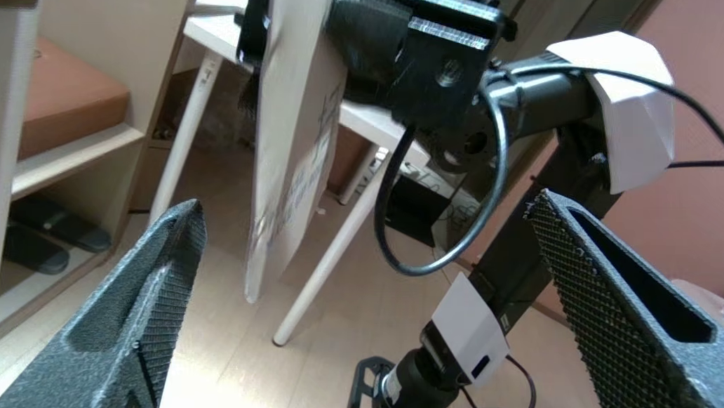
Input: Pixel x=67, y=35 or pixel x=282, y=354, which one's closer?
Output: pixel x=67, y=35
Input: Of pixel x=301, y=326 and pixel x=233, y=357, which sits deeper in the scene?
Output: pixel x=301, y=326
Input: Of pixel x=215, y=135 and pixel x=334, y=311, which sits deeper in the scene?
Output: pixel x=215, y=135
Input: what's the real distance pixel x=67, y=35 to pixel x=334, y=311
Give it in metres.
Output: 1.13 meters
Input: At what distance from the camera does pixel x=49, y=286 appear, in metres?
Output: 1.02 meters
